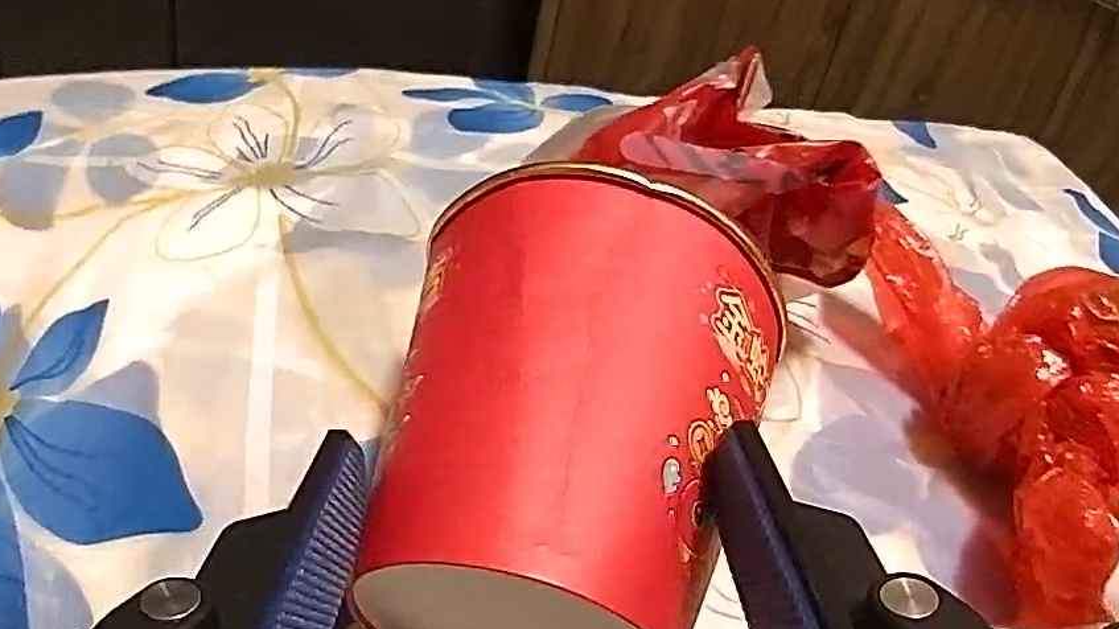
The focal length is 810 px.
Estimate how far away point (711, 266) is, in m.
0.142
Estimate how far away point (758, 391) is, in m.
0.139
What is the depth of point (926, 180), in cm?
37.9
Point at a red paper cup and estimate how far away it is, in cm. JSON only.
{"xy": [597, 321], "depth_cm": 12.7}
